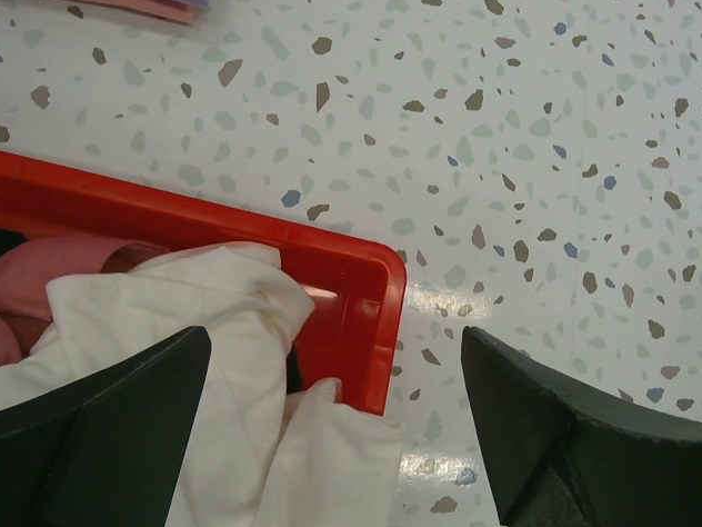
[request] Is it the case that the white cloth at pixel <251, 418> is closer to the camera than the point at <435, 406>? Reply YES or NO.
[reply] YES
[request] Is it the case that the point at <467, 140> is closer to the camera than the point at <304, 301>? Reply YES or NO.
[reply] NO
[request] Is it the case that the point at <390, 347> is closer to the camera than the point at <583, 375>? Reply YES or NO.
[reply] YES
